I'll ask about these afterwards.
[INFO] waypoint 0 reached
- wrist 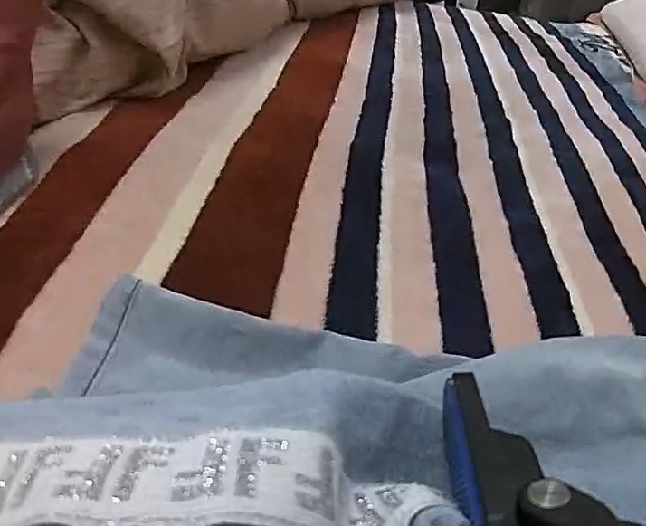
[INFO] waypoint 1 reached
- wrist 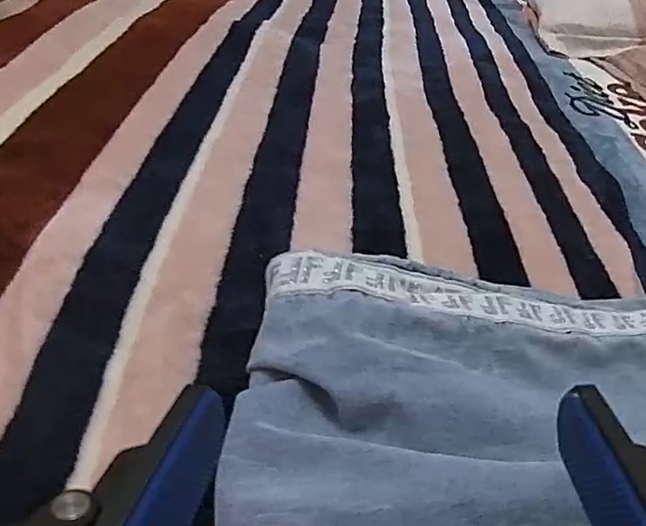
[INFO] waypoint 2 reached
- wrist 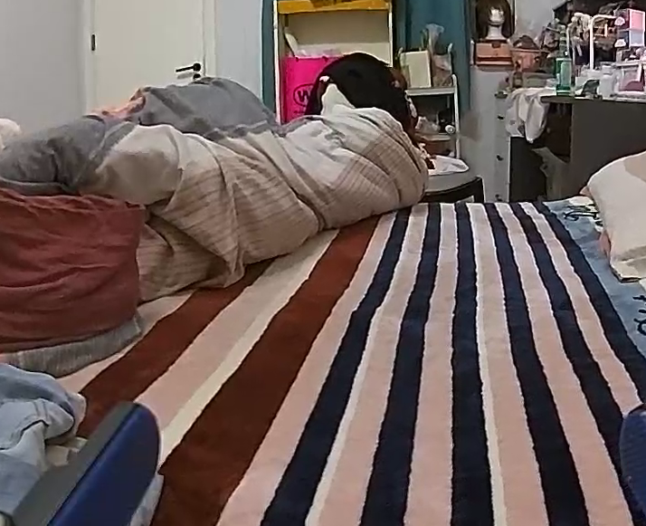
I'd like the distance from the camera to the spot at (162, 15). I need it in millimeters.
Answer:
Around 3124 mm.
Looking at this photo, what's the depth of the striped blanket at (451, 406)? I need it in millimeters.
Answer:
Around 532 mm.
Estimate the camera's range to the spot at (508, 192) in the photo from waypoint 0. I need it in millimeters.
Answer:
Around 480 mm.
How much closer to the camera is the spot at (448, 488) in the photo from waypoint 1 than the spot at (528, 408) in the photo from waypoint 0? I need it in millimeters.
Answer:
93 mm.
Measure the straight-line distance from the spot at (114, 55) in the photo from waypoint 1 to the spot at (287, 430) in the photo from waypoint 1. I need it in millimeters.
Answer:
Around 427 mm.
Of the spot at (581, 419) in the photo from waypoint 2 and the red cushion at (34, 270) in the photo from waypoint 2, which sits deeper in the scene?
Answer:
The red cushion at (34, 270) in the photo from waypoint 2.
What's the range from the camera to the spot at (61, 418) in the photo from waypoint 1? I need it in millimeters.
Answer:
Around 199 mm.
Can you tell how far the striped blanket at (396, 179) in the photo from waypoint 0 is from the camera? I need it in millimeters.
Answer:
Around 480 mm.
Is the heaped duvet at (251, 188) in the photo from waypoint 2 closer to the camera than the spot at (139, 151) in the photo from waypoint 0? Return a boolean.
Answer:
False
